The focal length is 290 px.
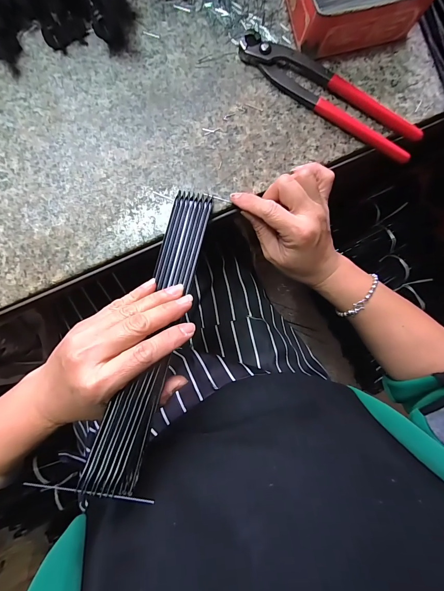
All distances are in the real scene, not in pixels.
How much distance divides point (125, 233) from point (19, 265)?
108 mm

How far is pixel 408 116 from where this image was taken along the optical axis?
0.29 m

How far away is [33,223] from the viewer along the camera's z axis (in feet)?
0.91

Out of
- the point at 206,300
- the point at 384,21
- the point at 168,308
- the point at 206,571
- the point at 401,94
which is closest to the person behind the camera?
the point at 206,571

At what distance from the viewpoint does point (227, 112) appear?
285 mm

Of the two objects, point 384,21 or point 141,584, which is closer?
point 141,584

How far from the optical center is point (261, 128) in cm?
28.7

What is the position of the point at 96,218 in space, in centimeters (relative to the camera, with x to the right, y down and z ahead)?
(-12.4, -7.6, 28.1)

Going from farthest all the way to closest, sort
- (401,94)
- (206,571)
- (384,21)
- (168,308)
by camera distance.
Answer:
(401,94)
(384,21)
(168,308)
(206,571)

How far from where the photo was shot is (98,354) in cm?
20.0

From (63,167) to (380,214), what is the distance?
881mm

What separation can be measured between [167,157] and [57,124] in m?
0.11

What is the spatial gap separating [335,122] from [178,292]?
232 millimetres

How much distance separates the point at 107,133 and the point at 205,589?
356 millimetres

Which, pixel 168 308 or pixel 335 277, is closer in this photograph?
pixel 168 308

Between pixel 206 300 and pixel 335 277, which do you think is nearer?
pixel 335 277

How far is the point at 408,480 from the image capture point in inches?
7.94

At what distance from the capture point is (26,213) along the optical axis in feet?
0.91

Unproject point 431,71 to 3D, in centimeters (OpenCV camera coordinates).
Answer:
(21.4, -22.9, 29.3)

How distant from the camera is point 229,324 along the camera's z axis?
1.376 ft

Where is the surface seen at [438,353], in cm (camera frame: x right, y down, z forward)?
(21.7, 5.8, 29.2)

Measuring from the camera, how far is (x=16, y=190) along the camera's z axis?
0.906 ft

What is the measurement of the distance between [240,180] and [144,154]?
9.8 centimetres
